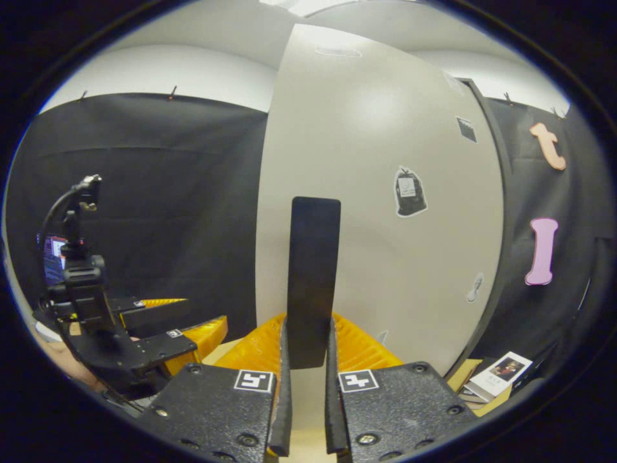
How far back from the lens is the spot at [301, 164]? 15.6 cm.
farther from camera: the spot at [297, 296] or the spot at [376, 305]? The spot at [376, 305].
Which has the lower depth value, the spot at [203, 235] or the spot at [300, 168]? The spot at [300, 168].
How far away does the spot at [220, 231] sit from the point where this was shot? 72.7 cm.
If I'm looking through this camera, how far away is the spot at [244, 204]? 77.0 cm.
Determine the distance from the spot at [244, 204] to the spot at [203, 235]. 20.8 cm.
